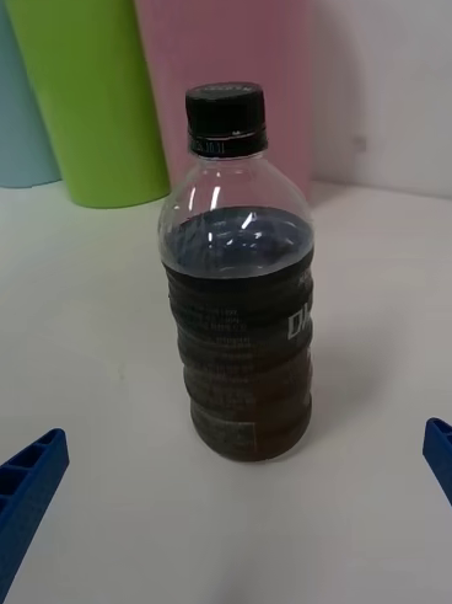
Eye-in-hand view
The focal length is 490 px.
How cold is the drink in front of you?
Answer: I can't tell from a photo.
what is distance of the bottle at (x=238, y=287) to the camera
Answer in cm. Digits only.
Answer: 19.2
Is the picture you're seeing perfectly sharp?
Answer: No, it looks a bit soft, and the small print is hard to read.
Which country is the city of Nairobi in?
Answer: Kenya
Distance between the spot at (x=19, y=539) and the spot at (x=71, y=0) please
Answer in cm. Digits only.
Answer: 47.0
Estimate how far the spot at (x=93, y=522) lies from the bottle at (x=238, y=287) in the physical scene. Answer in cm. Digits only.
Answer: 14.3
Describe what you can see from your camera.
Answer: A clear plastic bottle with a black cap and dark liquid inside stands on a white surface. Behind it are smooth blue, green and pink objects against a pale wall. The blue tips of a gripper show at the left and right edges.
